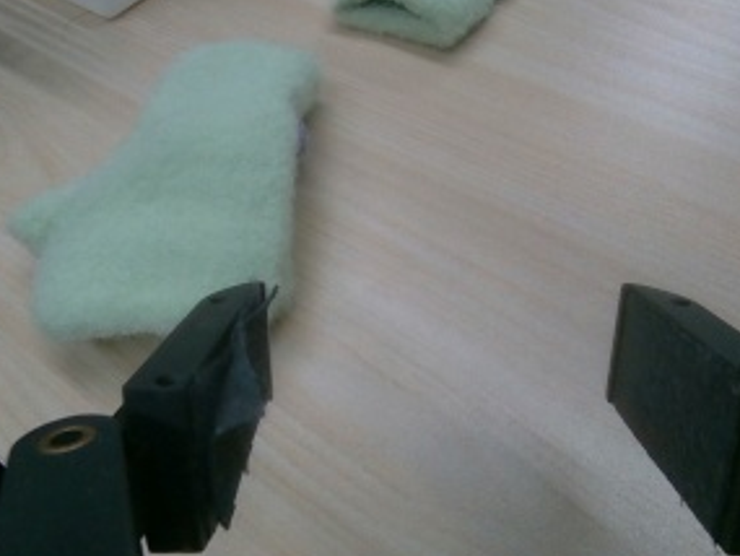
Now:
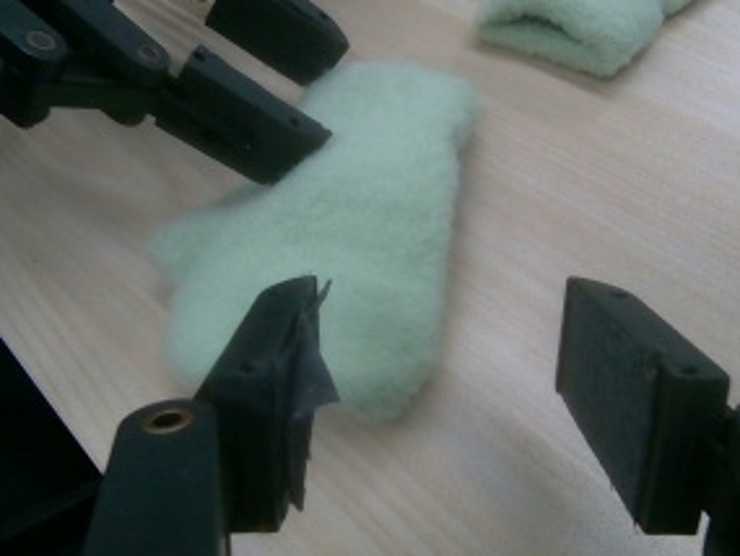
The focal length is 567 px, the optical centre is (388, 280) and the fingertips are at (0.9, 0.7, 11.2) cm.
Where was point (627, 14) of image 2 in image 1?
out of view
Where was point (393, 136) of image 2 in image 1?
[240, 100]
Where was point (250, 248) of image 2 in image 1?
[107, 210]
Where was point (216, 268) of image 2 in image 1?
[75, 232]
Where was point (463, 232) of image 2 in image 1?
[317, 188]
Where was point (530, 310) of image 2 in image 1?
[380, 249]
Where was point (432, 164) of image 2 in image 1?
[271, 121]
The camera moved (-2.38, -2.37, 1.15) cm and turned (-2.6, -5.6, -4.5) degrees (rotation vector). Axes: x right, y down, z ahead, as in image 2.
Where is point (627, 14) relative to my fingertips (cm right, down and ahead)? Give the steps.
Match in image 1: out of view, so can't triangulate
Depth by eye ≈ 18.0 cm
Right of the camera = (x - centre x) * depth / focal length = (627 - 388) * 18.0 / 567 = 7.6 cm
Down from the camera = (y - centre y) * depth / focal length = (14 - 280) * 18.0 / 567 = -8.4 cm
From the fingertips = (right, down, depth) - fingertips = (7.6, -8.4, 18.0) - (0.9, 0.7, 11.2) = (6.7, -9.1, 6.8) cm
Between the fingers? no
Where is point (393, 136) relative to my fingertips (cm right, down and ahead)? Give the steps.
Match in image 1: (240, 100)
Lens distortion: small
With the camera's turn undone = (240, 100) rotated by (2.6, 5.6, 4.5) degrees = (311, 66)
Shift in x = 311 - 393 = -82 px
Pixels from centre = 311 - 388 = -77 px
Depth = (focal length * move right - pixels from centre * move ahead) / shift = (567 * (-2.38) - (-77) * 1.15) / (-82) = (-1349.46 - (-88.55)) / (-82) = -1260.91 / (-82) = 15.4 cm
Right of the camera = (x - centre x) * depth / focal length = (393 - 388) * 15.4 / 567 = 0.1 cm
Down from the camera = (y - centre y) * depth / focal length = (136 - 280) * 15.4 / 567 = -3.9 cm
From the fingertips = (right, down, depth) - fingertips = (0.1, -3.9, 15.4) - (0.9, 0.7, 11.2) = (-0.8, -4.6, 4.2) cm
Between the fingers? no
